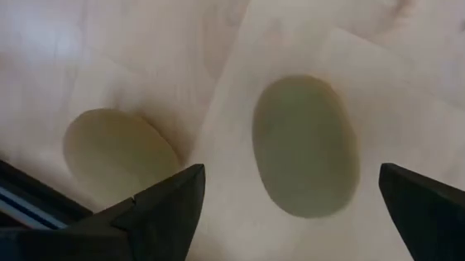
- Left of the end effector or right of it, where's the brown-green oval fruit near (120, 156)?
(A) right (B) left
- (B)
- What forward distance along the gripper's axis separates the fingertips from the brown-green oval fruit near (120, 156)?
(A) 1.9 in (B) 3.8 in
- (A)
